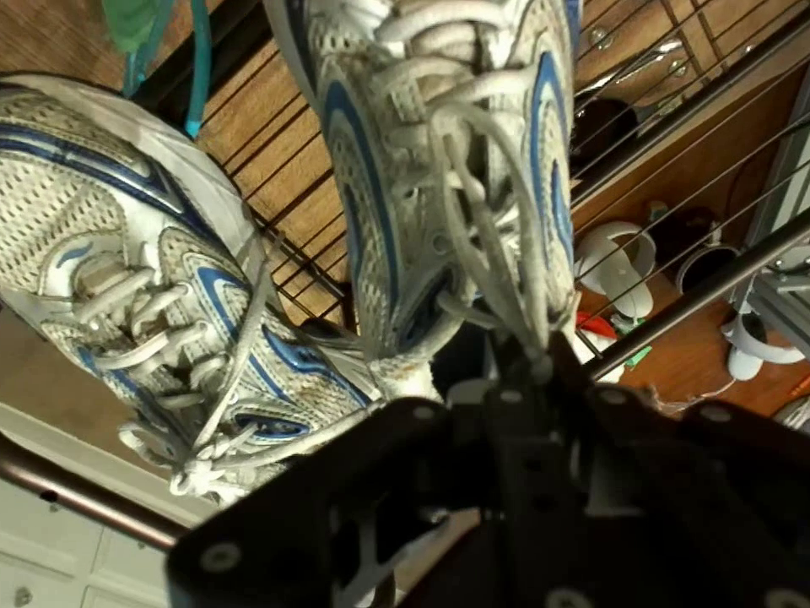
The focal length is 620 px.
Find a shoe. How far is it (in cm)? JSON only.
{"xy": [92, 216], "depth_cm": 23.3}
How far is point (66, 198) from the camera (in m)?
0.23
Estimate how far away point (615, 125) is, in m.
0.62
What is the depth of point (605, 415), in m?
0.12
